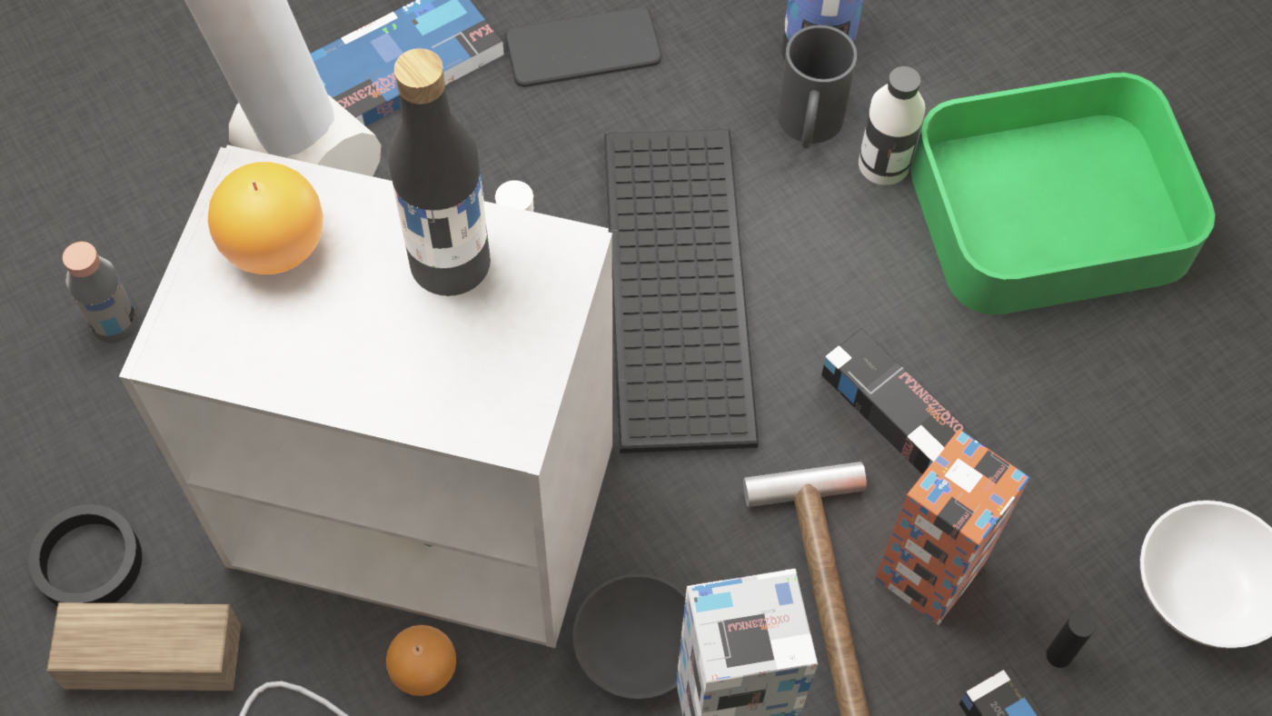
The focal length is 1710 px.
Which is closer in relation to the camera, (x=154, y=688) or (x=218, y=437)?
(x=218, y=437)

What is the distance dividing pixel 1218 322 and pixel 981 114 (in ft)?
1.03

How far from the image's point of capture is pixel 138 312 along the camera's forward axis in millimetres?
1671

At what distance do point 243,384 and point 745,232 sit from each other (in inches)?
25.83

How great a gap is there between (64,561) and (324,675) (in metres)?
0.27

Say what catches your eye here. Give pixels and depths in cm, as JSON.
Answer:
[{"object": "bowl", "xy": [1210, 573], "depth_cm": 155.3}, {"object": "box", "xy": [891, 400], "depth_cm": 159.1}]

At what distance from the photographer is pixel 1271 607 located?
1516 millimetres

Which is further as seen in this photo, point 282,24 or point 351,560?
point 351,560

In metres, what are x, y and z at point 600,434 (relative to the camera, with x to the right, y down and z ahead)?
(-0.031, 0.067, 1.491)

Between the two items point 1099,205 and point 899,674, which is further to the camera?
point 1099,205

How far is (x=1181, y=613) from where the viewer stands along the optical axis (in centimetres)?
153.4

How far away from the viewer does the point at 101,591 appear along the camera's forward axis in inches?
59.51

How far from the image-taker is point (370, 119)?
5.813ft

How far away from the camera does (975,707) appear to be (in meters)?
1.46

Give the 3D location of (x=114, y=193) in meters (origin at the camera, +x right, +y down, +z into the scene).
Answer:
(-0.530, -0.167, 1.736)

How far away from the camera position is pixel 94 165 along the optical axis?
175.1cm

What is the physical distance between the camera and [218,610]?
147.2cm

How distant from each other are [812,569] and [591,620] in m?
0.20
